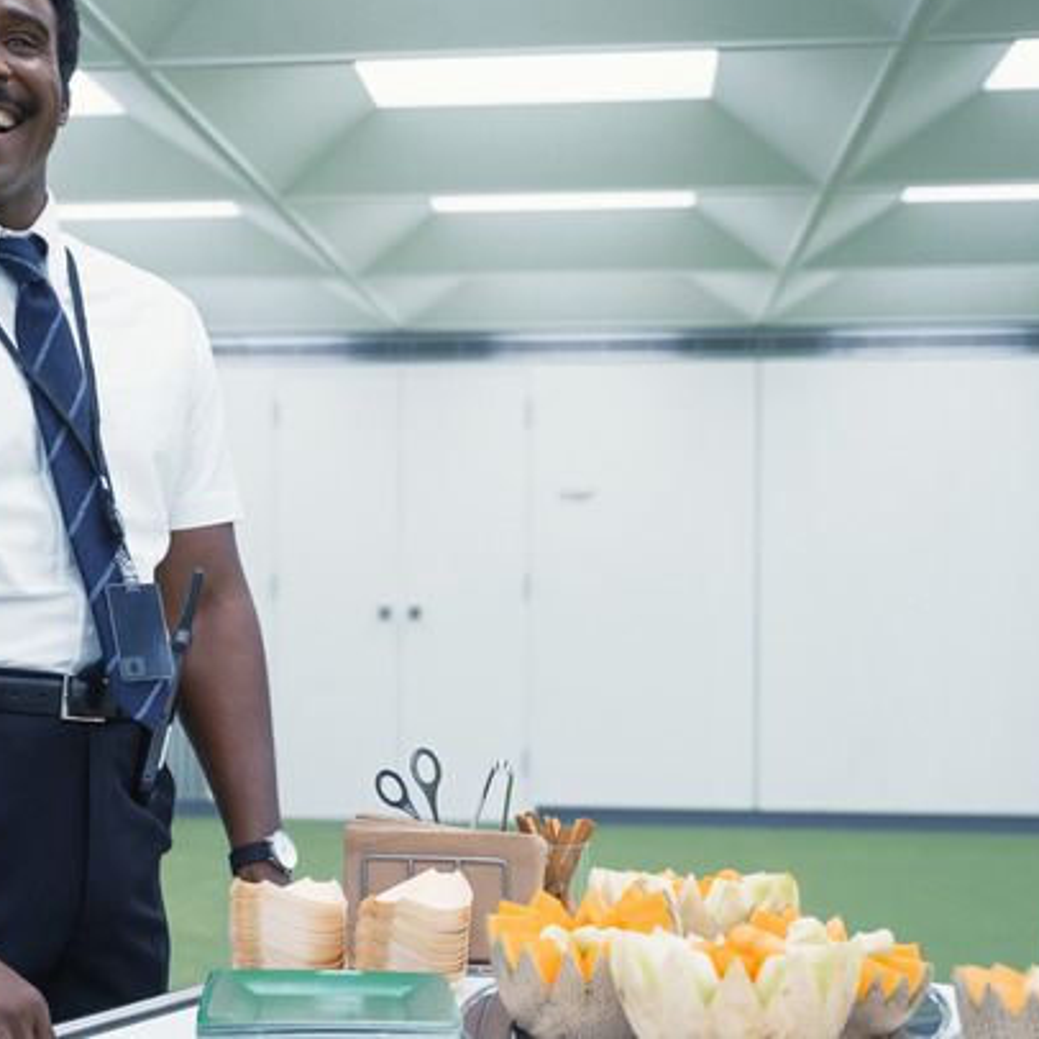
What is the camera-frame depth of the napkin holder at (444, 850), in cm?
139.8
